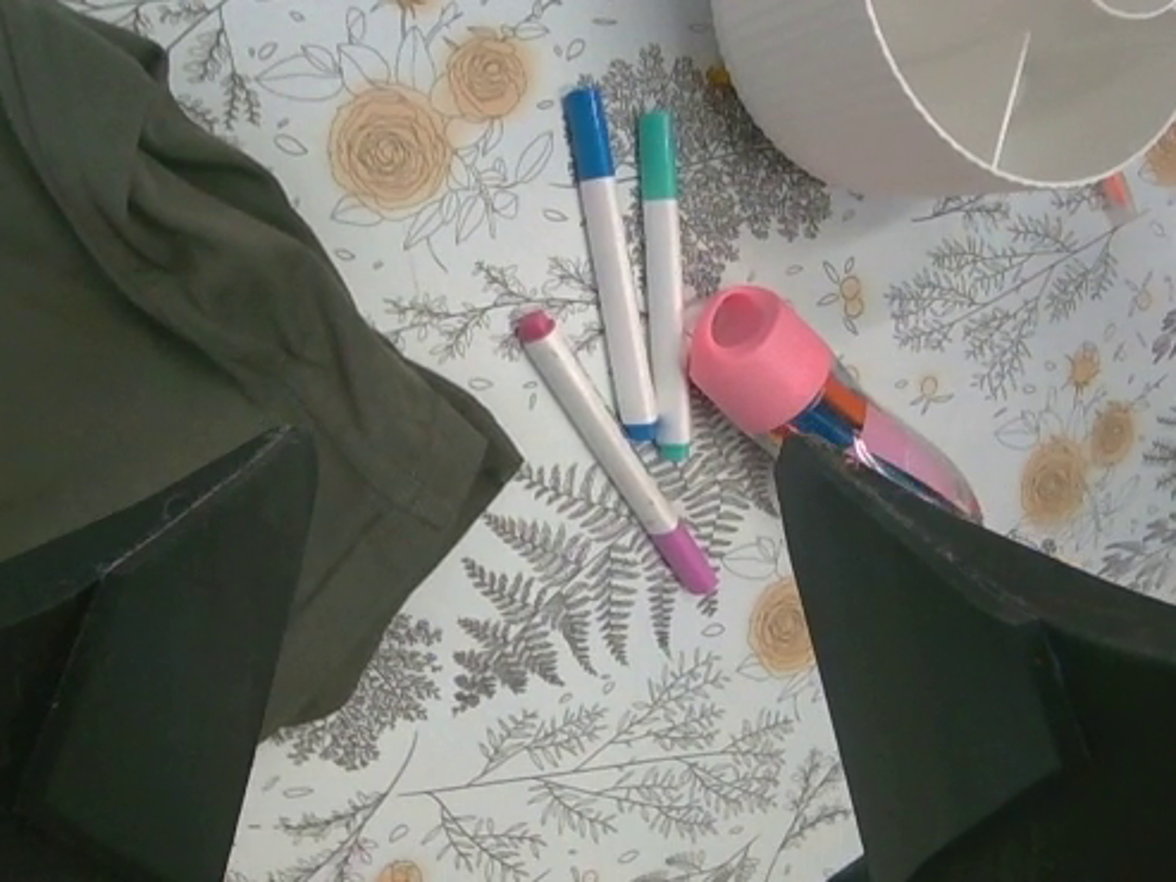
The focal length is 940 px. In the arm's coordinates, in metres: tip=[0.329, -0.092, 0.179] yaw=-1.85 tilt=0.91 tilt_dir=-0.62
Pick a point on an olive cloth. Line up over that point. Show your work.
Olive cloth: at (70, 299)
Spot straight below the gripper: (373, 384)
Gap right in the picture: about -0.079 m
Gap up in the picture: about 0.025 m
Picture right, in the arm's axes = (cos(yaw), sin(yaw)) = (cos(-1.85), sin(-1.85)) = (-0.276, -0.961)
Picture up, in the arm's axes = (-sin(yaw), cos(yaw)) = (0.961, -0.276)
Move = gap right * picture right + gap up * picture up = -0.079 * (-0.276, -0.961) + 0.025 * (0.961, -0.276) = (0.046, 0.069) m
Goal = tip + move = (0.329, -0.092) + (0.046, 0.069) = (0.375, -0.023) m
Length of the move = sqrt(0.046^2 + 0.069^2) = 0.083 m
Already lined up (within 0.02 m)? 0.083 >= 0.02, so no
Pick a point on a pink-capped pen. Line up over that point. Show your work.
Pink-capped pen: at (540, 339)
Spot straight below the gripper: (373, 384)
Gap right in the picture: about 0.059 m
Gap up in the picture: about 0.012 m
Picture right, in the arm's axes = (cos(yaw), sin(yaw)) = (cos(-1.85), sin(-1.85)) = (-0.276, -0.961)
Picture up, in the arm's axes = (-sin(yaw), cos(yaw)) = (0.961, -0.276)
Move = gap right * picture right + gap up * picture up = 0.059 * (-0.276, -0.961) + 0.012 * (0.961, -0.276) = (-0.005, -0.060) m
Goal = tip + move = (0.329, -0.092) + (-0.005, -0.060) = (0.324, -0.152) m
Length of the move = sqrt((-0.005)^2 + (-0.060)^2) = 0.060 m
Already lined up (within 0.02 m)? 0.060 >= 0.02, so no
